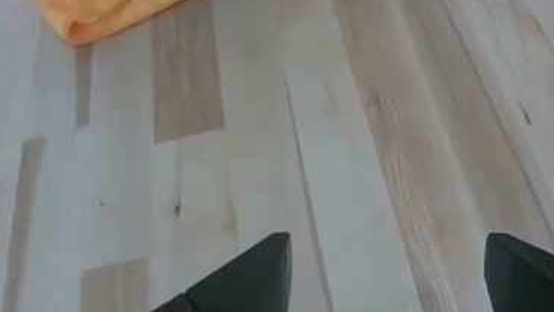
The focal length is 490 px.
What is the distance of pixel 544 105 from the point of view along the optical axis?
0.907 feet

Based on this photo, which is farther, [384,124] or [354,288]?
[384,124]

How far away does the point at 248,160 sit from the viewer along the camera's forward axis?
299 millimetres

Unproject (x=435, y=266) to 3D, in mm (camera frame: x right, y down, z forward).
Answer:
(83, 58, 243)

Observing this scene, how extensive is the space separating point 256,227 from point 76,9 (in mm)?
224

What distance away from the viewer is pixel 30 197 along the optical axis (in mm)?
317

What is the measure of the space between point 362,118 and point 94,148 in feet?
0.561

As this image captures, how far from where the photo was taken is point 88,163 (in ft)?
1.055

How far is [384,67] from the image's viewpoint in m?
0.314

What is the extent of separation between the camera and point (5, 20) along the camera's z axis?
0.408m

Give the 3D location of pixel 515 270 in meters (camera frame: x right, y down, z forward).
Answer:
(0.044, 0.021, 0.084)

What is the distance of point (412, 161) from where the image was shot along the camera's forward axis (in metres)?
0.276

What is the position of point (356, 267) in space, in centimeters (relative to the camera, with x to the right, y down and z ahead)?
(4.2, 5.9, 25.2)

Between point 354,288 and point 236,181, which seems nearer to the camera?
point 354,288

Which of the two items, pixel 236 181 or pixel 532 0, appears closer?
pixel 236 181

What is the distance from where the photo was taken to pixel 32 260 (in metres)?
0.294

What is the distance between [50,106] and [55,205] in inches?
3.11

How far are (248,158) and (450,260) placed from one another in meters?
0.132

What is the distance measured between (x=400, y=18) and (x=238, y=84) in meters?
0.122

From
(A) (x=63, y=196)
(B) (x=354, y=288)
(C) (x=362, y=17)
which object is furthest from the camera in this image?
(C) (x=362, y=17)

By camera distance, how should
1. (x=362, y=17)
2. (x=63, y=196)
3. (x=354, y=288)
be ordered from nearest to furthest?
(x=354, y=288) < (x=63, y=196) < (x=362, y=17)

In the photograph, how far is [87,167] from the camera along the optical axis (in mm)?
320

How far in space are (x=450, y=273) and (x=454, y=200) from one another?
0.042 meters
